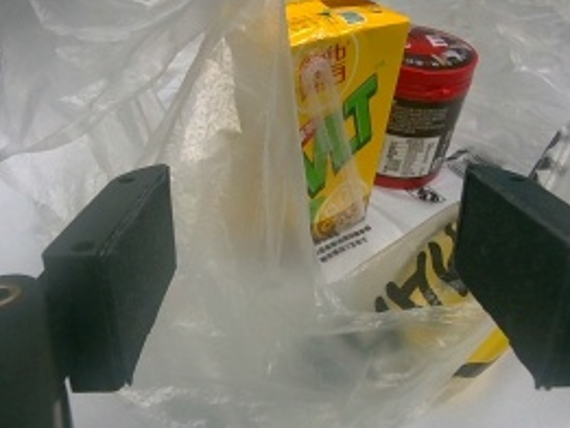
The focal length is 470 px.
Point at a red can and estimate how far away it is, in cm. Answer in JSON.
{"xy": [442, 57], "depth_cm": 24.0}
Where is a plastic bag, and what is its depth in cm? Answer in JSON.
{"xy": [232, 381], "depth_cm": 16.6}
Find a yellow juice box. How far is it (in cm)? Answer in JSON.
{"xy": [348, 33], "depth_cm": 17.3}
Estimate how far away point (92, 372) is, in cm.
7.6
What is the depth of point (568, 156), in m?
0.226
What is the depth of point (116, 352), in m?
0.076
